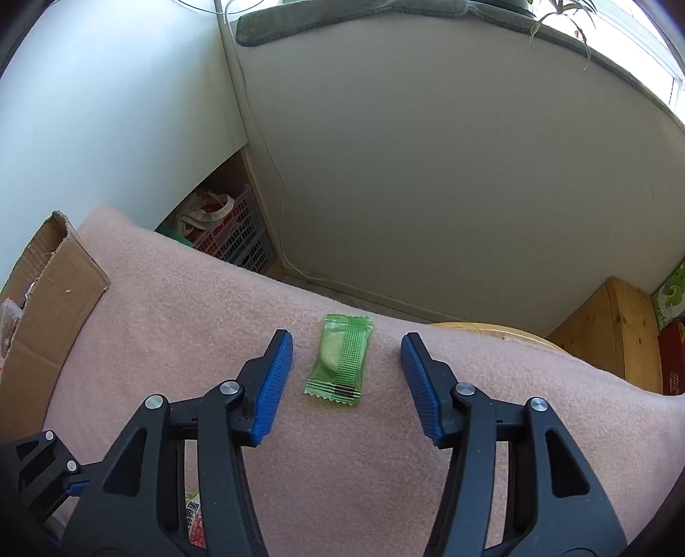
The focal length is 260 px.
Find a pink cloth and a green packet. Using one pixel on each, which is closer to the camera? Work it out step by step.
Pink cloth: at (343, 480), depth ≈ 8.6 cm
Green packet: at (336, 372), depth ≈ 11.3 cm
Compare the depths: 8.6 < 11.3
Closer to the camera: pink cloth
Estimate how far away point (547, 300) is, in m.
0.524
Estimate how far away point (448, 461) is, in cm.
8.6
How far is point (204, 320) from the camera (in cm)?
13.7
